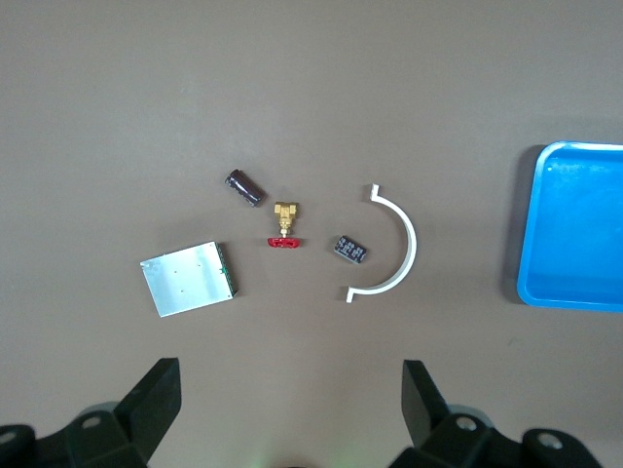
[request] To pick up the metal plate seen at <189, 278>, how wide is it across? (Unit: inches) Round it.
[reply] 5 inches.
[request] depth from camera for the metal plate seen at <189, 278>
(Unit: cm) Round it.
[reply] 61 centimetres.
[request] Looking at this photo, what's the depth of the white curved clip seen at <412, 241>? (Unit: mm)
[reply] 610 millimetres.
